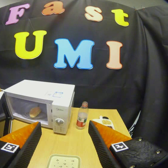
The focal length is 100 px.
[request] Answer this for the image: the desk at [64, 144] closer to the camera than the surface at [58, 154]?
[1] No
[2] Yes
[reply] 1
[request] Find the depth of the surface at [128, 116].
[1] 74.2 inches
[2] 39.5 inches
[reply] 2
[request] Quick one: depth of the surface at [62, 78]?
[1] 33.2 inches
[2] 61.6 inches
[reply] 1
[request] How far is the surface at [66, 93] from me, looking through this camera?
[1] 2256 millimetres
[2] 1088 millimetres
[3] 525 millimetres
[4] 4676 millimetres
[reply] 3
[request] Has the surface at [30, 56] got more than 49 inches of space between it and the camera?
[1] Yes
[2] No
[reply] 2
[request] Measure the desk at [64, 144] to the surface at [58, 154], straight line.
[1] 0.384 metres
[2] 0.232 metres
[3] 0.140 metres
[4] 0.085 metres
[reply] 4
